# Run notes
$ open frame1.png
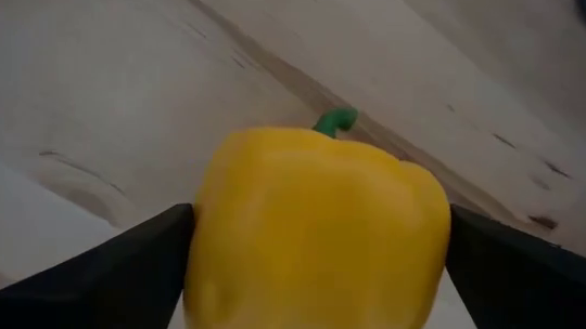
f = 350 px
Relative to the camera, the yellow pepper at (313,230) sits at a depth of 3.3 in.
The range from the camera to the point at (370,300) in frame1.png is 3.3 in.
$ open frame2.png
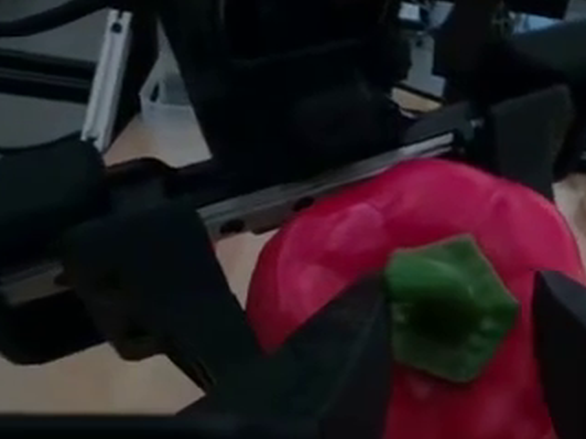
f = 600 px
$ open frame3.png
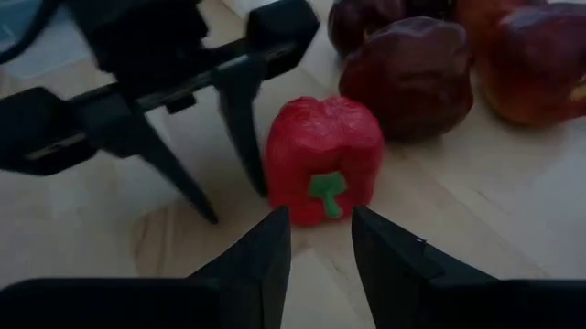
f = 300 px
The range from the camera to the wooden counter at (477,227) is 6.5 in.
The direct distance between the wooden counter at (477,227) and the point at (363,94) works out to 4.0 in.
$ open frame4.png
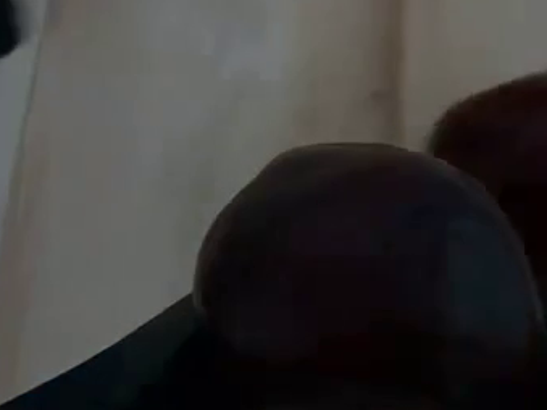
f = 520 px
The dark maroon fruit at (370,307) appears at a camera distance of 2.7 in.
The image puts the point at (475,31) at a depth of 7.6 in.
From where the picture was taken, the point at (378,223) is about 2.8 in away.
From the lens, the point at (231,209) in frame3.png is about 7.5 in away.
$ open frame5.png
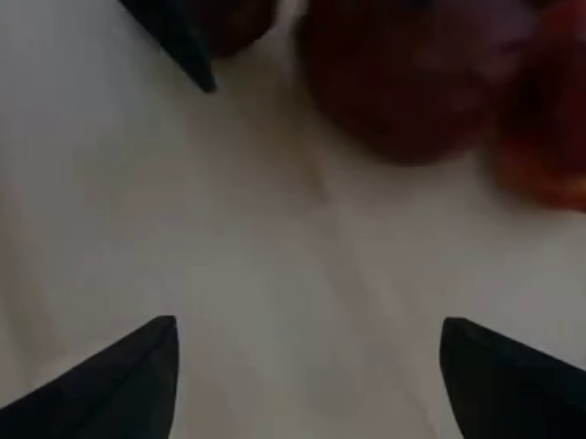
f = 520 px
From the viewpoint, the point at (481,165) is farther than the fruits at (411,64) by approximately 2.6 in.
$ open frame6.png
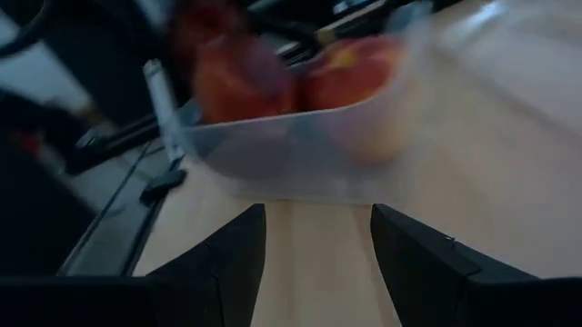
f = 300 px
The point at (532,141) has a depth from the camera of 7.2 in.
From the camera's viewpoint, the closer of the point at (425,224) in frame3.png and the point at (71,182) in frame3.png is the point at (425,224) in frame3.png.
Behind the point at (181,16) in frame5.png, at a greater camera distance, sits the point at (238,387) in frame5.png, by 2.3 in.
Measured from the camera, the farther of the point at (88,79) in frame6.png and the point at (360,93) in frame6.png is the point at (88,79) in frame6.png.
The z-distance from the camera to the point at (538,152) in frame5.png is 8.0 in.
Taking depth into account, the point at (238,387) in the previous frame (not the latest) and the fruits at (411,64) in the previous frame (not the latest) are 5.1 in apart.
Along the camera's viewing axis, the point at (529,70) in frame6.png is 9.2 in out.
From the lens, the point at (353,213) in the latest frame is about 7.8 in away.
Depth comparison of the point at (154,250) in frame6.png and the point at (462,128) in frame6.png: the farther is the point at (154,250) in frame6.png.
